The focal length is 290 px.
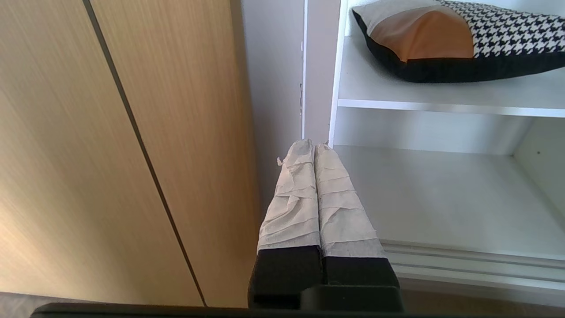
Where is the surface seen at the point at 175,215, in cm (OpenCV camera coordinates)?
(-19.0, 9.3, 50.9)

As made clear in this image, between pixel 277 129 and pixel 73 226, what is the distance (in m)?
0.45

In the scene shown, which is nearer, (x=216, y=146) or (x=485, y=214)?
(x=216, y=146)

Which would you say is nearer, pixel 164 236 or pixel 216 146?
pixel 216 146

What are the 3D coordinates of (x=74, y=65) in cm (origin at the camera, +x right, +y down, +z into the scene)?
(-25.3, -12.0, 34.8)

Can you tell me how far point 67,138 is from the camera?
421mm

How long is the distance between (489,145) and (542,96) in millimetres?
574

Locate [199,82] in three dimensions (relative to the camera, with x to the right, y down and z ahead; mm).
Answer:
(-100, -97, 347)

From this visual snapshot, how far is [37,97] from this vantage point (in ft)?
1.25

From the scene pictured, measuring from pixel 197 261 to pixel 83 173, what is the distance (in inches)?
10.77

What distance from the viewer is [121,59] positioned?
0.34 metres

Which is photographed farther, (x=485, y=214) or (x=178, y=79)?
(x=485, y=214)

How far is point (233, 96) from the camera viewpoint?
35.4cm

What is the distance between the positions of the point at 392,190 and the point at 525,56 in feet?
1.77

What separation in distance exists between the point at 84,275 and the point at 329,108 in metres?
0.71

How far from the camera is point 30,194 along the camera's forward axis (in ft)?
1.69

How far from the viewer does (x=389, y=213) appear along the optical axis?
92.9 cm

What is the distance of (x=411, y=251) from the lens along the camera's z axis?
0.84m

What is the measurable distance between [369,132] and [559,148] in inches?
23.08

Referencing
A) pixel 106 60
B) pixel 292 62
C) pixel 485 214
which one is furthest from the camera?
pixel 485 214

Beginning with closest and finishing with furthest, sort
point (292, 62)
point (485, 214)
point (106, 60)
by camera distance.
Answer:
point (106, 60) < point (292, 62) < point (485, 214)

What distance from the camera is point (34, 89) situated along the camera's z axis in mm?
375

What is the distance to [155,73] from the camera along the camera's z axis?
34.5cm
